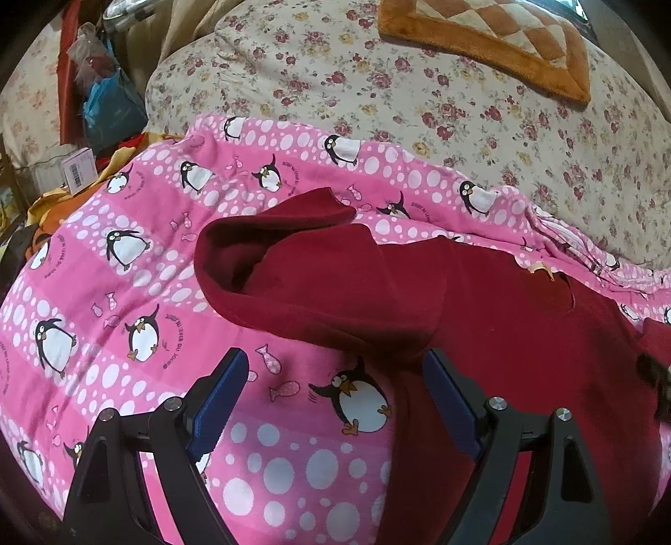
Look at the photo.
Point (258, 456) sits 0.117 meters from the camera.
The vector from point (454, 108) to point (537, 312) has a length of 0.302 meters.
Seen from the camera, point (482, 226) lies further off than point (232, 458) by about 0.183 meters.
